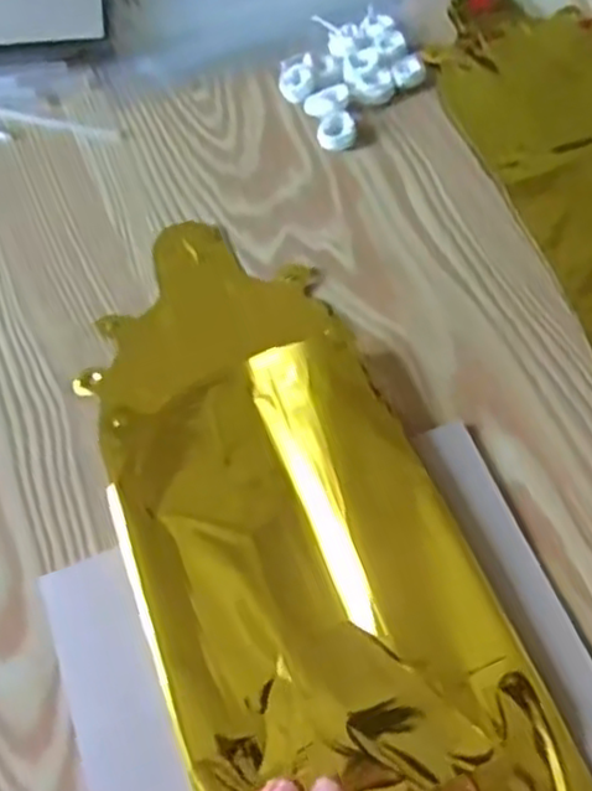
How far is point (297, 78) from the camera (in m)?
0.467
